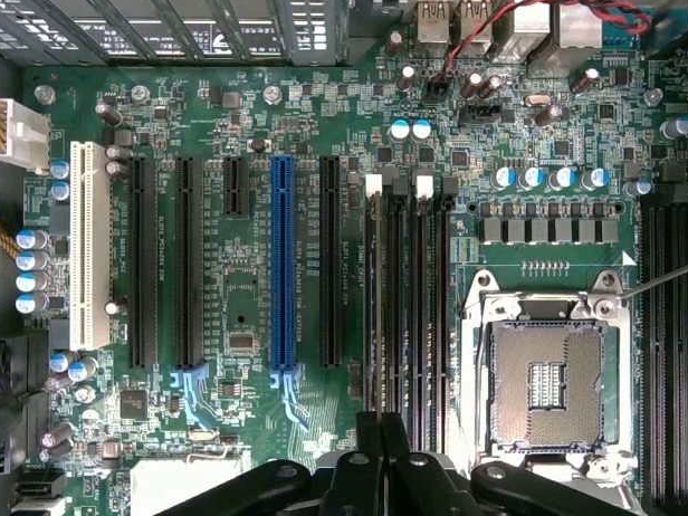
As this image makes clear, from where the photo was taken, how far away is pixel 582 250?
19.6cm

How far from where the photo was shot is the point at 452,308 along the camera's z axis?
19.5 cm

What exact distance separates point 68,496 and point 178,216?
13.4 cm

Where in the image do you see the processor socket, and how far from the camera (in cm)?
(547, 384), 19.4 cm

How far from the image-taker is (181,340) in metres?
0.187

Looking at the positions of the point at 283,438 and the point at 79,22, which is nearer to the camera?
the point at 79,22

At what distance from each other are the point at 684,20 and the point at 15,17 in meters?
0.257

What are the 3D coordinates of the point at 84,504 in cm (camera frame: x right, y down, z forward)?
(-11.5, 10.9, 19.2)

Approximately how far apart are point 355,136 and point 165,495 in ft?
0.585

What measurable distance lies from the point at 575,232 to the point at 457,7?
0.357ft

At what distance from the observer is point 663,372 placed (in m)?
0.195

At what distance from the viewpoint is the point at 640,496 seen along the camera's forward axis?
0.194 meters

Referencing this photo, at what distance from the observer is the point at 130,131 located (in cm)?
19.5

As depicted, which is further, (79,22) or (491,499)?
(79,22)

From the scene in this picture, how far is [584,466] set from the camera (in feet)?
0.631

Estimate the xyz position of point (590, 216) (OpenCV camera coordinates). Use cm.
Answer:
(11.1, -1.9, 19.6)

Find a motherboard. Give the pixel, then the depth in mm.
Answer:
[241,290], 195 mm

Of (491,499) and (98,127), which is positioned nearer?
(491,499)

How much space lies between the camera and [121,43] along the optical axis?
0.587 feet
